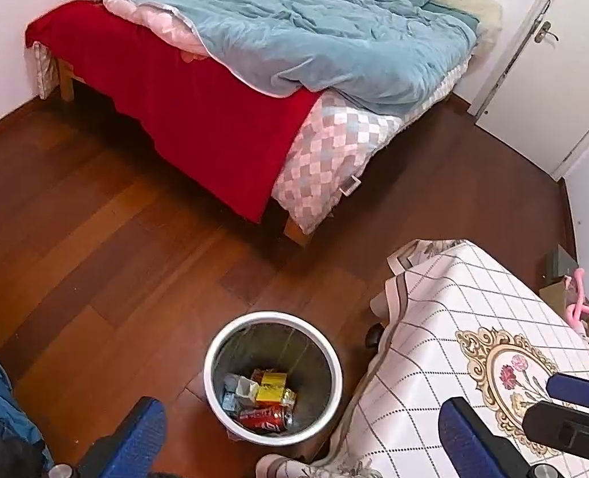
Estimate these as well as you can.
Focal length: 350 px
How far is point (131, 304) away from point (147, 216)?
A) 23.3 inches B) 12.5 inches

B) 12.5 inches

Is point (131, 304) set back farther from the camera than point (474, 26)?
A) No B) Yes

A) No

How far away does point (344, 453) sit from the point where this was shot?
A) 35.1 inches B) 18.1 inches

B) 18.1 inches

